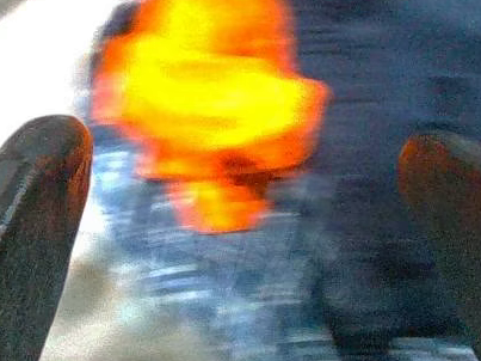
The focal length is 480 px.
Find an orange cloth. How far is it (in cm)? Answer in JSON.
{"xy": [205, 98], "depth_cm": 19.2}
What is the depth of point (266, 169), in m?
0.190
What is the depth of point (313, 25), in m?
0.212
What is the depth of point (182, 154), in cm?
19.7
